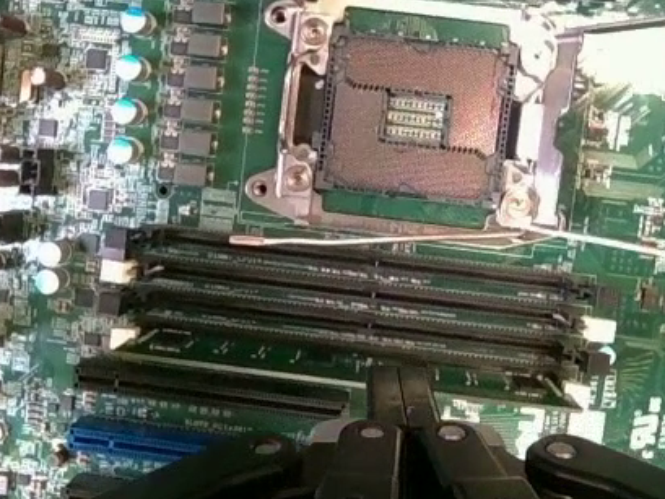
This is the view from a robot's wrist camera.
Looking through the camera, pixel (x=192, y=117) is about 20.1 cm away.
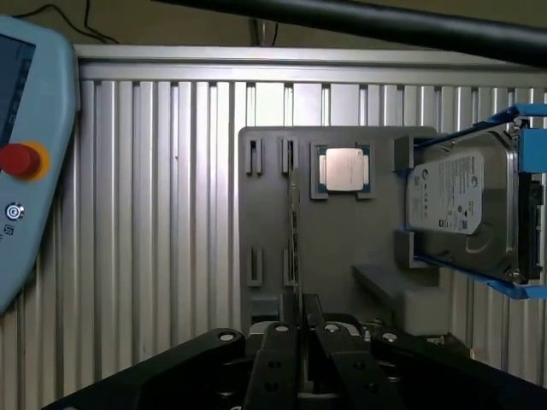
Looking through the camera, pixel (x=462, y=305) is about 36.2 cm away.
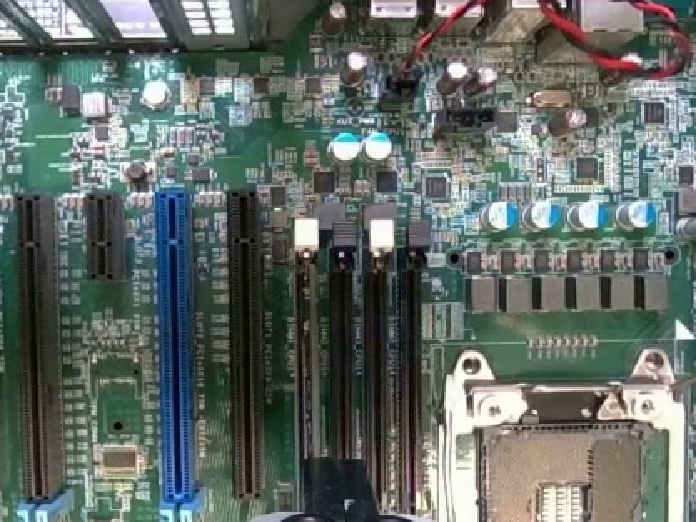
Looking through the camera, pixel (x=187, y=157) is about 19.4 cm away.
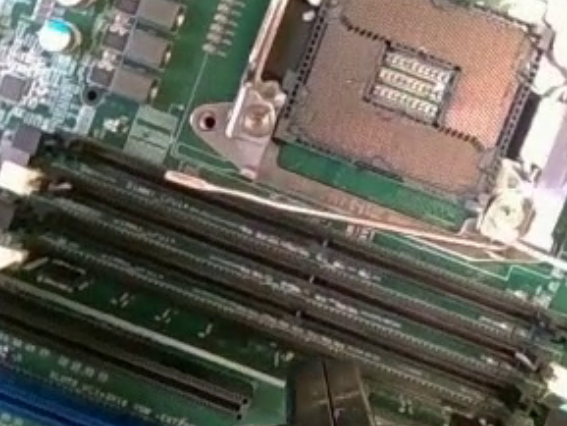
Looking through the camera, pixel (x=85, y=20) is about 20.4 cm away.
